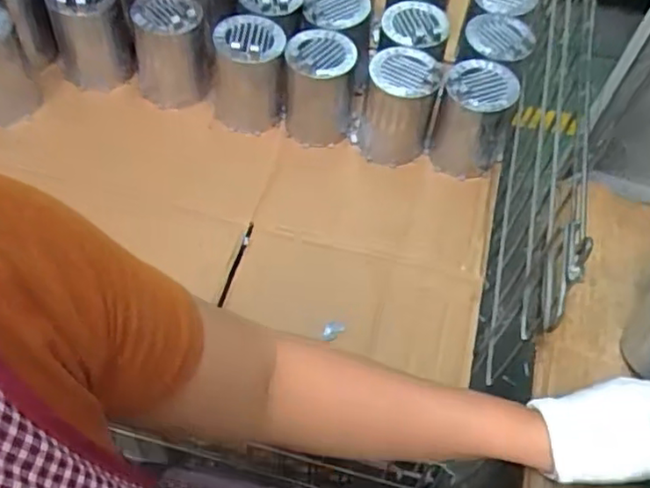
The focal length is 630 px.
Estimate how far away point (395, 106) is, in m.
0.761
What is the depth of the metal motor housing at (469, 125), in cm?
80.2
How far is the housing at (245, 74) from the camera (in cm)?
81.7
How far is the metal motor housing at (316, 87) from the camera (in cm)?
81.8
